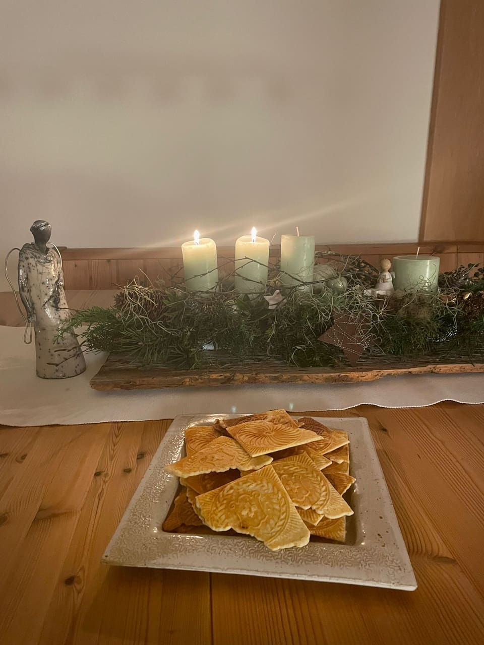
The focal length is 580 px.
Operator: Give me a length estimate for the cream pillar candle located at (x=251, y=269).
Robot: 10.6 cm
Operator: Judging by the image, how wide do you think the cream pillar candle located at (x=251, y=269) is?
Robot: 5.2 cm
Operator: What is the maximum extent of the ceramic angel figurine located at (x=48, y=306)?
Robot: 23.3 cm
Operator: From the camera's point of view, which is nearer: the cream pillar candle located at (x=251, y=269) or the square ceramic plate located at (x=247, y=553)?
Robot: The square ceramic plate
